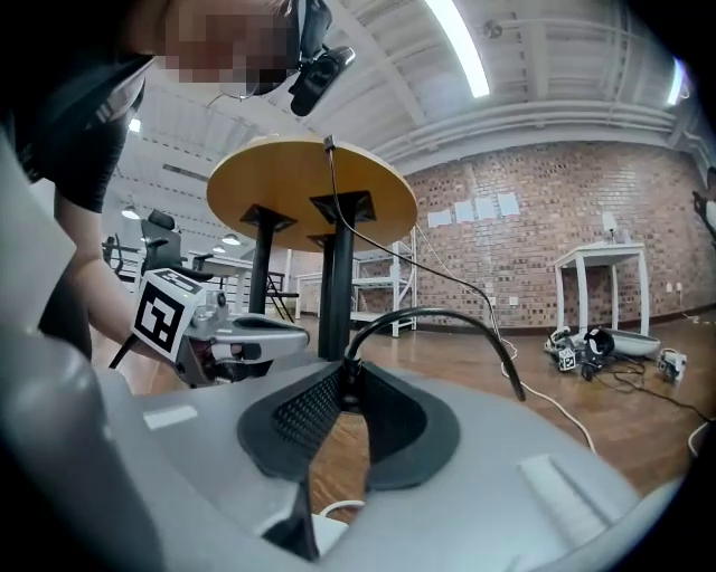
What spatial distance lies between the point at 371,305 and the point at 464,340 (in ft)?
4.153

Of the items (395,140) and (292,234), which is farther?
(395,140)

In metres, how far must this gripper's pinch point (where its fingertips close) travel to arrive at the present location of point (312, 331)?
1.629

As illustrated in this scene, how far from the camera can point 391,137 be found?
2.018 meters

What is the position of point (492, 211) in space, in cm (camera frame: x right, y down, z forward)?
(144.7, -75.8, 145.6)

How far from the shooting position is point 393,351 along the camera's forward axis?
1.045 metres

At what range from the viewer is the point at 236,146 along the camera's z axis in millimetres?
1931

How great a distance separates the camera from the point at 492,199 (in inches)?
57.20

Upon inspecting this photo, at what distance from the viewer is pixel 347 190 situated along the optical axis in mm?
479

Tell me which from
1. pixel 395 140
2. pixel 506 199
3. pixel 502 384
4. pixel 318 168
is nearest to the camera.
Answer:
pixel 318 168

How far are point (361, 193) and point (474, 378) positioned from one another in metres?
0.839

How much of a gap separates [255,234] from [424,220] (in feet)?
6.081

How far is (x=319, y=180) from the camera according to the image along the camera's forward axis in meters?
0.431

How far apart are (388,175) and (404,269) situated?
1722mm

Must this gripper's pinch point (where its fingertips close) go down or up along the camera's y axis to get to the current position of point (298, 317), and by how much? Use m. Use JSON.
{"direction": "down", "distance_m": 0.530}

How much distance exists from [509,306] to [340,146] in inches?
74.13

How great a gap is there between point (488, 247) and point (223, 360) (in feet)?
6.747

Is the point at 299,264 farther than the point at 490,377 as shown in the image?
Yes

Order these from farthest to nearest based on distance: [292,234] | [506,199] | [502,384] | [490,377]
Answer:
[506,199] > [292,234] > [490,377] > [502,384]

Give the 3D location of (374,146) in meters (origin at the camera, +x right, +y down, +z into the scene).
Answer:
(0.252, -2.110, 2.216)

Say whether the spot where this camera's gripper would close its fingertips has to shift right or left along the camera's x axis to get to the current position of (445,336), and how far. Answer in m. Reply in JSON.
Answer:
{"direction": "right", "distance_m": 0.846}

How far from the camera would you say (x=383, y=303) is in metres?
2.198

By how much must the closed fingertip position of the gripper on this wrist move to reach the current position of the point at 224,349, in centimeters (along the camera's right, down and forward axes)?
(-12.9, 1.5, 3.2)

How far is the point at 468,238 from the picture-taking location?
1.619 meters

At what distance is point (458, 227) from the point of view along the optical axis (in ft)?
5.549

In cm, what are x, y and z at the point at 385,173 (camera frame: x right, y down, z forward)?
(7.3, -28.9, 40.2)

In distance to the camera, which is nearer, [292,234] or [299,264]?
[292,234]
